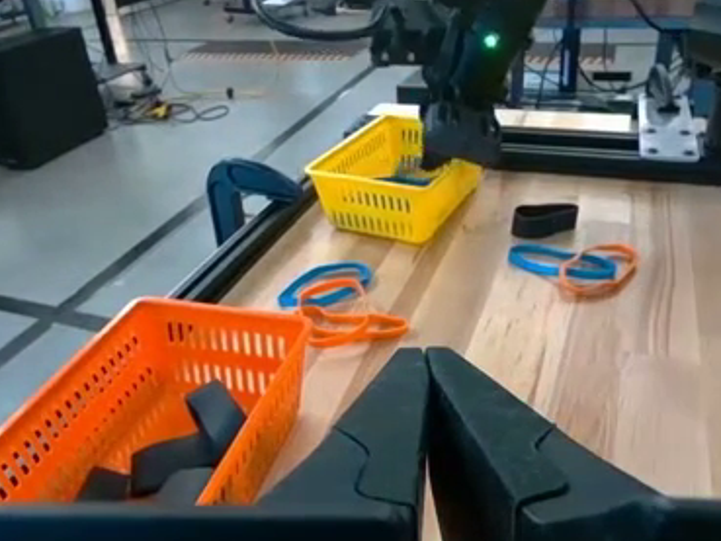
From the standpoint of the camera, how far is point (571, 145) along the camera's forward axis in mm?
635

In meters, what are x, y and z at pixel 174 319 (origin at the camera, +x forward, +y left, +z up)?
(0.363, 0.106, -0.028)

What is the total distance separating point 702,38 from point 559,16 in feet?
3.52

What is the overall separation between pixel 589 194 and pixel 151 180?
2.67 metres

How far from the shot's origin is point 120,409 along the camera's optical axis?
34.9 centimetres

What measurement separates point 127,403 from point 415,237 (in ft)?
0.82

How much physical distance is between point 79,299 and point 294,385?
6.529 ft

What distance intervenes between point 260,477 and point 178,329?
10.2 cm

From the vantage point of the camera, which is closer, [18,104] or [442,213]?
[442,213]

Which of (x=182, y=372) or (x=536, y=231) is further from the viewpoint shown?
(x=536, y=231)

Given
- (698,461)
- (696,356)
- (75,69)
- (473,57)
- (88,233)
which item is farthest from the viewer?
(75,69)

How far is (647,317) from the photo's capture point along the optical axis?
406 mm

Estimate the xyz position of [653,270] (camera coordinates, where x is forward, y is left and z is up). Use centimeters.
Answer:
(45.2, -21.2, 0.0)

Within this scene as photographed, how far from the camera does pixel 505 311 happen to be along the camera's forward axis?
16.76 inches

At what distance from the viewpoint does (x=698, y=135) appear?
0.60 m

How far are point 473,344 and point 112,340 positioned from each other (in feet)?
0.70

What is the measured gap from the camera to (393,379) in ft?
0.30

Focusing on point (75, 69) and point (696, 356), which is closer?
point (696, 356)

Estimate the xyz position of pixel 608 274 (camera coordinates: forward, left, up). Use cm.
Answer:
(44.4, -17.5, -0.3)

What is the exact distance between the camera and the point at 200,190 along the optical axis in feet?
9.20

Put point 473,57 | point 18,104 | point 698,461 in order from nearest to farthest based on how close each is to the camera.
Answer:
point 698,461
point 473,57
point 18,104

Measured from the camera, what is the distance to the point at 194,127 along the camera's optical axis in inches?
139.96

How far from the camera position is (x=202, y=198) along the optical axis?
2.74 m
